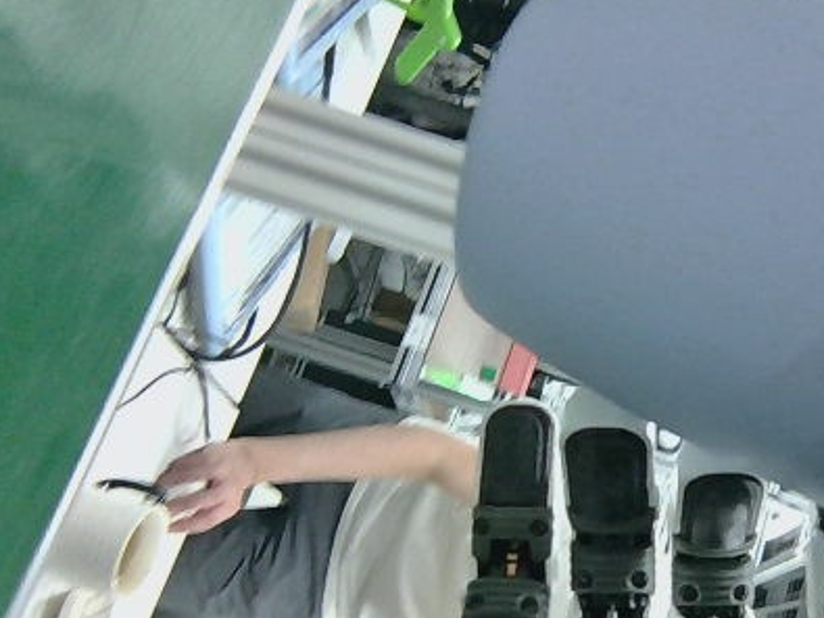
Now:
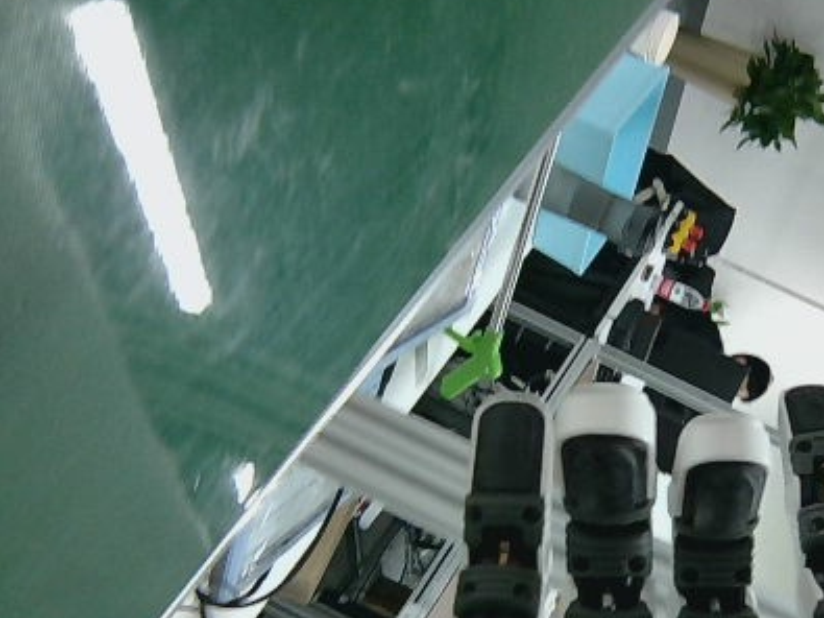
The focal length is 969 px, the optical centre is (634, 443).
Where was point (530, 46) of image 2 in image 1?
out of view
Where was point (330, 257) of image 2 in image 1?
out of view
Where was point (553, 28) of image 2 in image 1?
out of view
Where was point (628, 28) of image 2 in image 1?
out of view
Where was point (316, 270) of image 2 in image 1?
out of view
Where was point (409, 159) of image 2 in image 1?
out of view
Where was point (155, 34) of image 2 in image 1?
out of view
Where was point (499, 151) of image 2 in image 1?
out of view
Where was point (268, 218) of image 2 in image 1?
out of view
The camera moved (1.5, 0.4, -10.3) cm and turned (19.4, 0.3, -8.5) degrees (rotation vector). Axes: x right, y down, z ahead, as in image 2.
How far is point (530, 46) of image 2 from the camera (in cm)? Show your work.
Match in image 1: out of view, so can't triangulate
Depth by eye ≈ 50.7 cm
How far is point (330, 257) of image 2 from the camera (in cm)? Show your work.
Match in image 1: out of view, so can't triangulate
Depth by eye ≈ 39.3 cm
